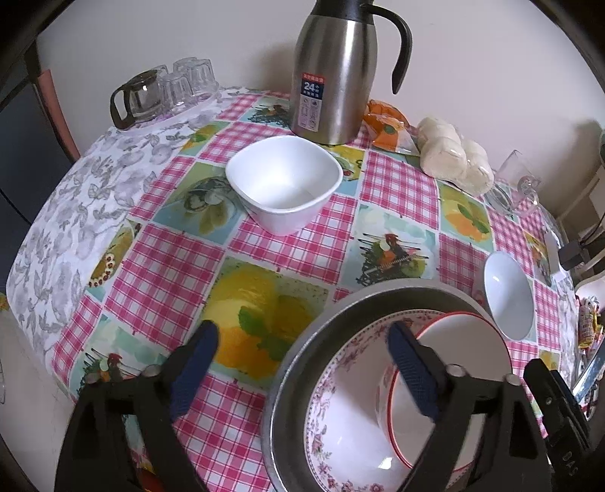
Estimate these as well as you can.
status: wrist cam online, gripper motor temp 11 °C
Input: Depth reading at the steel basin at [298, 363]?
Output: Roughly 14.7 centimetres
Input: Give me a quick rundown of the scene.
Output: A table against a pale wall is set with bowls, a tall thermos jug and several clear glasses. A large basin near the front holds patterned dishes, and black gripper fingers reach in from the bottom edge.
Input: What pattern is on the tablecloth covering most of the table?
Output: It has pink and white checked squares alternating with squares of printed pictures such as fruit.
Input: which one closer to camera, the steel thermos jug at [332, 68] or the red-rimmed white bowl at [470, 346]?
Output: The red-rimmed white bowl
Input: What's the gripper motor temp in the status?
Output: 11 °C
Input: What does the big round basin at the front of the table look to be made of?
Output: It looks like bare metal, probably stainless steel.
